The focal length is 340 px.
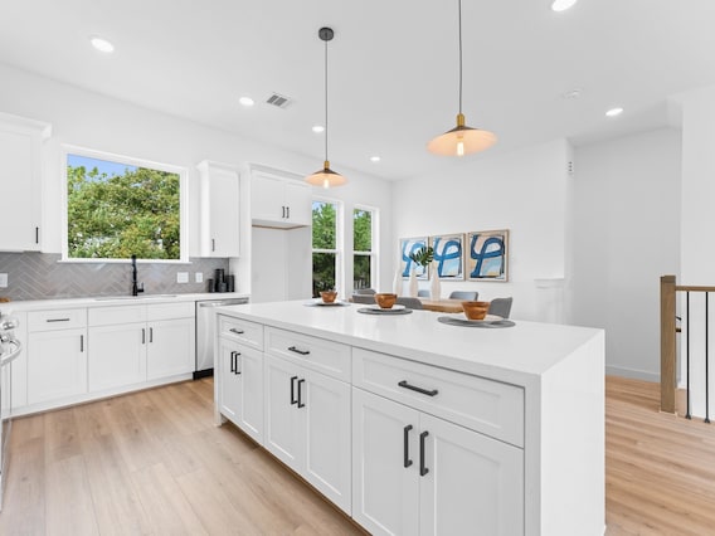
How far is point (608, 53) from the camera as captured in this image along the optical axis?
2813 millimetres

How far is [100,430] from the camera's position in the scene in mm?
2408

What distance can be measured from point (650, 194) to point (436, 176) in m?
2.86

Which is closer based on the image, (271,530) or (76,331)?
(271,530)

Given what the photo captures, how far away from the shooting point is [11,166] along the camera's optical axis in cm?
265

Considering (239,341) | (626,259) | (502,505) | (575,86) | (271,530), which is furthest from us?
(626,259)

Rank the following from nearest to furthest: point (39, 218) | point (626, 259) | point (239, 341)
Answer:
point (239, 341) < point (39, 218) < point (626, 259)

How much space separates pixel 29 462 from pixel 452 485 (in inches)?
98.9

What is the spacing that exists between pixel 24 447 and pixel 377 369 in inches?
100

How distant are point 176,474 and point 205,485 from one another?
0.22 m

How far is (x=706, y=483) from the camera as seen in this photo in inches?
77.4

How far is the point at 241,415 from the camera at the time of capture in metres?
2.20

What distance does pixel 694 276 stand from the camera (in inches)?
132

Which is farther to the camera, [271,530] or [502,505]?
[271,530]

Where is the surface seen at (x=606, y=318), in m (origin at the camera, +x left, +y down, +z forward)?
(-3.31, 0.68, 4.74)

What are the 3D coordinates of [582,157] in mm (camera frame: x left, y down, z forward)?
(-3119, -1535, 4921)

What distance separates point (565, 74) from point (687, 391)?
2880mm

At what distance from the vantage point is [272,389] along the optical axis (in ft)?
6.22

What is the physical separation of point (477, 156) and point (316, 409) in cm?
487

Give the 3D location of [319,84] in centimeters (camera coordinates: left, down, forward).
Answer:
(37, -172, 320)

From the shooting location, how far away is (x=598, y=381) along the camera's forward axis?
55.3 inches

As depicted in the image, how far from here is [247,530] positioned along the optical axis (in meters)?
1.53
